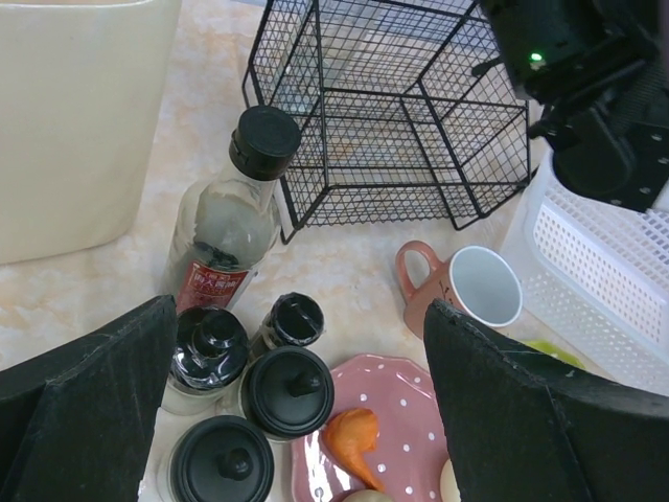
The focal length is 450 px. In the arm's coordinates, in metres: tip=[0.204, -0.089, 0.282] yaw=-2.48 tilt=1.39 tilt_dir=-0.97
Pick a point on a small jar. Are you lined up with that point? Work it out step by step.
Small jar: at (215, 470)
Where the gripper would land if lowered vertically: (186, 425)
Offset right in the picture ≈ 0.008 m
Offset up in the picture ≈ -0.040 m
Picture right, in the arm's axes = (cos(yaw), sin(yaw)) = (cos(-2.48), sin(-2.48)) = (-0.789, -0.614)
Picture up, in the arm's axes = (-sin(yaw), cos(yaw)) = (0.614, -0.789)
Move = offset right × picture right + offset up × picture up = 0.008 × (-0.789, -0.614) + (-0.040) × (0.614, -0.789) = (-0.031, 0.027) m
Goal = tip + move = (0.204, -0.089) + (-0.031, 0.027) = (0.173, -0.062) m
Distance to move = √((-0.031)² + 0.027²) = 0.041 m
Lined up (within 0.02 m)? 0.041 ≥ 0.02, so no
